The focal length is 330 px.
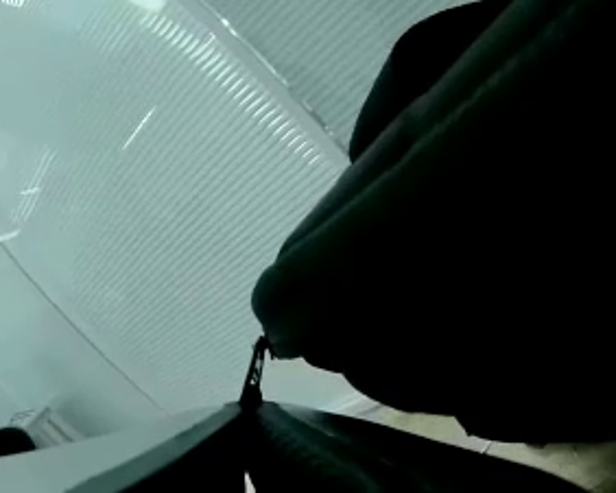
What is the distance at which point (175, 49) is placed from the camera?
0.74 metres

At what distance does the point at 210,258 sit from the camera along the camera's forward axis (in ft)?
3.16

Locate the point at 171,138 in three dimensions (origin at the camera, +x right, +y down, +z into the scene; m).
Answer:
(-0.371, -0.302, 0.832)

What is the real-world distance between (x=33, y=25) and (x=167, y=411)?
1.57 meters

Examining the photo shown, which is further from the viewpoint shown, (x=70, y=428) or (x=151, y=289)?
(x=70, y=428)

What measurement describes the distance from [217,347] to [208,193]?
549 mm

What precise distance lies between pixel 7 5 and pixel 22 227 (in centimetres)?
83.5

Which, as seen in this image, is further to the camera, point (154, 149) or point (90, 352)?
point (90, 352)

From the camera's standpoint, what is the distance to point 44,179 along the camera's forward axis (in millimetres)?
906

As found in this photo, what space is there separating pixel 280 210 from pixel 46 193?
834 mm

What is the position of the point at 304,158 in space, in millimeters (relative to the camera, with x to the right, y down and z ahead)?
(-5, -226, 832)

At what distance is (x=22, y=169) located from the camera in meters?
0.90

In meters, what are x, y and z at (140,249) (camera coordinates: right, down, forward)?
(-0.534, 0.013, 0.973)

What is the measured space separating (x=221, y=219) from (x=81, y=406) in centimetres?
135.9

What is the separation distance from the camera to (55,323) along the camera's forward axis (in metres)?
1.15

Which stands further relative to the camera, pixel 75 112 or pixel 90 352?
pixel 90 352

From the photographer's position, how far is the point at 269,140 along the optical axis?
2.693 ft

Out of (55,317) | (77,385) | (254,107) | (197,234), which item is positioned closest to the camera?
(254,107)

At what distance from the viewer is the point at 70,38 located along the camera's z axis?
28.53 inches

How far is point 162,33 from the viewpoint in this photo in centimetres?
72.3

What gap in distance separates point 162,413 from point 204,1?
1.54 metres

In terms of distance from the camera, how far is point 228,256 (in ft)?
3.13

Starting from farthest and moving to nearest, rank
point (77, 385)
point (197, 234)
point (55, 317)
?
1. point (77, 385)
2. point (55, 317)
3. point (197, 234)
